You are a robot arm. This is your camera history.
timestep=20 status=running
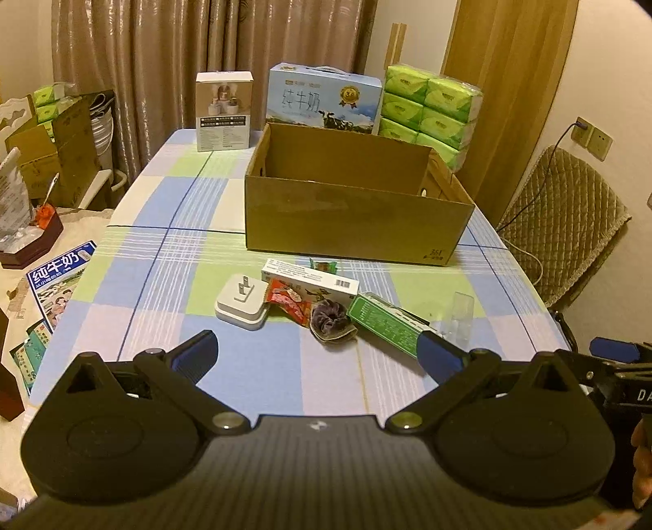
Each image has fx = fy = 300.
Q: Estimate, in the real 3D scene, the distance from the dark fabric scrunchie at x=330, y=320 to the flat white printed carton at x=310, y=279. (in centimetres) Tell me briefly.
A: About 6.5 centimetres.
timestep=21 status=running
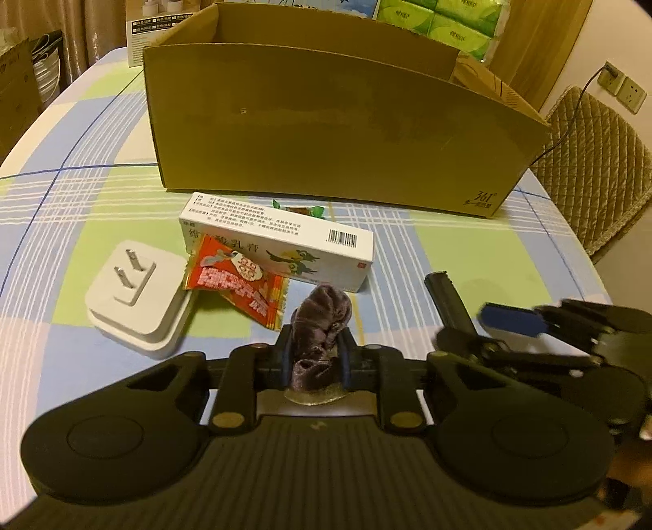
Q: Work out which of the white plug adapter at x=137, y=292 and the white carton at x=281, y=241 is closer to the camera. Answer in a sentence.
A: The white plug adapter is nearer the lens.
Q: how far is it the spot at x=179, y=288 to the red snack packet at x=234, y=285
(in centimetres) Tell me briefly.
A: Close to 3.3 centimetres.
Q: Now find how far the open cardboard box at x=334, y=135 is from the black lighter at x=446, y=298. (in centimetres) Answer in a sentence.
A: The distance is about 14.8 centimetres.
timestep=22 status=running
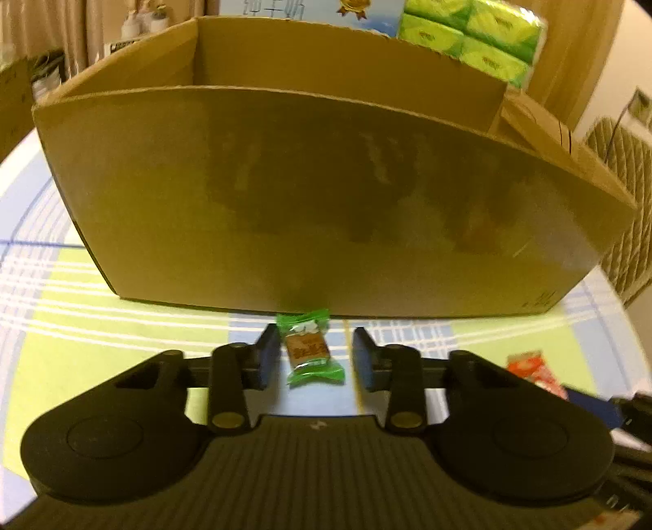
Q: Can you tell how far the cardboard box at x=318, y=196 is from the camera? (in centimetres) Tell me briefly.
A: Close to 10.8 centimetres.
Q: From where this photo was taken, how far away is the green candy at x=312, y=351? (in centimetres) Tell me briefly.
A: Somewhere near 15.4 centimetres.
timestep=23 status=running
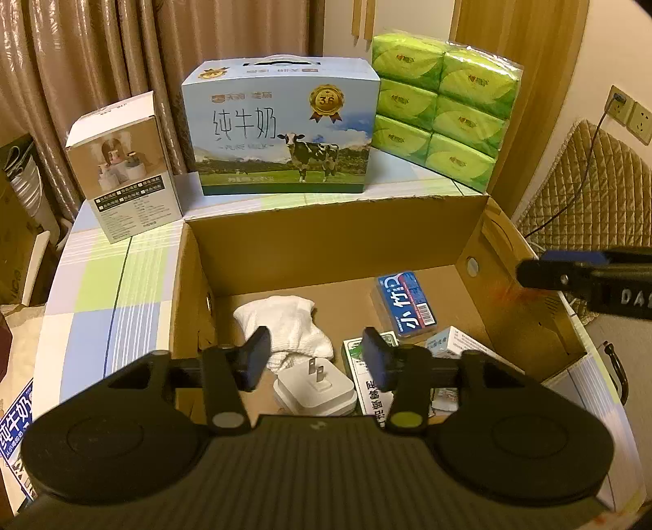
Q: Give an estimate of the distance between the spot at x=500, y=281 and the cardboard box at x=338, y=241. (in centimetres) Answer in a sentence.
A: That's roughly 19.9 centimetres.
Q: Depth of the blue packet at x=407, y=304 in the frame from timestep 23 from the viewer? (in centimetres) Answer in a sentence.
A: It's roughly 33.1 centimetres from the lens.
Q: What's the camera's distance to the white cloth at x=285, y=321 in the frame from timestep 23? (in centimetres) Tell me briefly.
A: 29.8 centimetres.
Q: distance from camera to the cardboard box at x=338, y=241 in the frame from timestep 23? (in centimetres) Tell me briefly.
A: Looks like 32.6 centimetres.
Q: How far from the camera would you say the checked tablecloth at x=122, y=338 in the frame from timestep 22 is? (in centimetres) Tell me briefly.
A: Approximately 14.8 centimetres.
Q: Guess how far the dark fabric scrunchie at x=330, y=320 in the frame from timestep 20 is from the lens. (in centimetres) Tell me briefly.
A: 35.1 centimetres, roughly.
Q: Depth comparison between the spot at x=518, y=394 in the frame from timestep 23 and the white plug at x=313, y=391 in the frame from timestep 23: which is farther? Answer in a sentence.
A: The white plug at x=313, y=391 in the frame from timestep 23 is more distant.
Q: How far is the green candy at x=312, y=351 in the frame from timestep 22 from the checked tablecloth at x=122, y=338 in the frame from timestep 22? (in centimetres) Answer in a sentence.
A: My estimate is 11.2 centimetres.
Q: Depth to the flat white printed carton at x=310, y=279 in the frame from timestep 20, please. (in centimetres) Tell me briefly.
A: Maybe 39.0 centimetres.
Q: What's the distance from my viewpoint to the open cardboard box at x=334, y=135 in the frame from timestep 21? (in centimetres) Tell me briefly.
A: Depth: 21.1 centimetres.
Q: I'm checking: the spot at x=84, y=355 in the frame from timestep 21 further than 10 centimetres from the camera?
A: yes
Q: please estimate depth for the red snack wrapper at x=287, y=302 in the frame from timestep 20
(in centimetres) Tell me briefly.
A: Estimated at 36.9 centimetres.
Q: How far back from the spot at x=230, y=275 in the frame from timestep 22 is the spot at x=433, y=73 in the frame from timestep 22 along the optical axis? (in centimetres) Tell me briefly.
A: About 10.6 centimetres.
